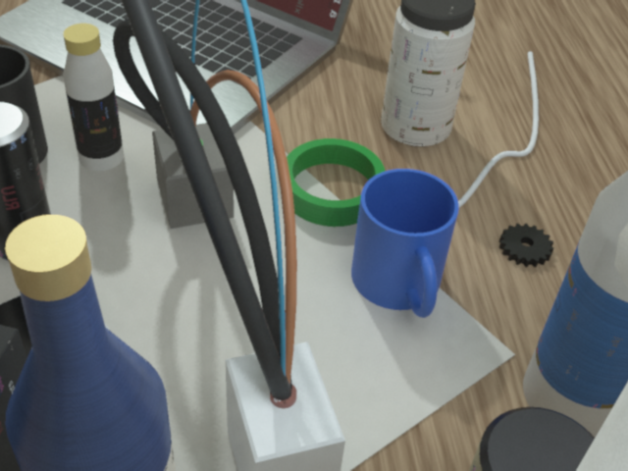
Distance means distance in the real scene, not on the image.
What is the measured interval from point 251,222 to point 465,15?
0.336 meters

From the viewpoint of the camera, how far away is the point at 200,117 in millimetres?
838

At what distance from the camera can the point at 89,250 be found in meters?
0.722

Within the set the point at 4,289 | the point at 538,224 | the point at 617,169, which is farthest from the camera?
the point at 617,169

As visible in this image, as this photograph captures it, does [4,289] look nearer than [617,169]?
Yes

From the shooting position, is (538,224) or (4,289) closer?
(4,289)

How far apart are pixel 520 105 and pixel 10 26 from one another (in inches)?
22.23

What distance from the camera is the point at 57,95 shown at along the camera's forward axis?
0.869 metres

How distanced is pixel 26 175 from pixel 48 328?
1.132 feet

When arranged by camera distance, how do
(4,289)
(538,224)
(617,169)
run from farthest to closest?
(617,169) > (538,224) > (4,289)

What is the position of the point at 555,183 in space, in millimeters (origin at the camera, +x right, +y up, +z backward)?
(230, 49, -817)

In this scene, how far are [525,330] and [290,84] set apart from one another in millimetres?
366

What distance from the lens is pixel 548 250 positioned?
0.744 meters

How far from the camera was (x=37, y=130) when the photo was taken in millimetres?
775

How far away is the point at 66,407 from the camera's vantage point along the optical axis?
1.185ft

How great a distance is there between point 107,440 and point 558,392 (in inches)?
13.75

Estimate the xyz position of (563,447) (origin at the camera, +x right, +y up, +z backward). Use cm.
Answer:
(14.3, -12.2, -49.2)

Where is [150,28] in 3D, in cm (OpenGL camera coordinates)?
(-7.7, 9.8, -39.9)

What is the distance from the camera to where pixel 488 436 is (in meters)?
0.496

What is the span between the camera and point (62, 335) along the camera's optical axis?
0.338 metres

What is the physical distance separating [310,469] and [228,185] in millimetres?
288

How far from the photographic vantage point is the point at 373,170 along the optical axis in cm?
78.5
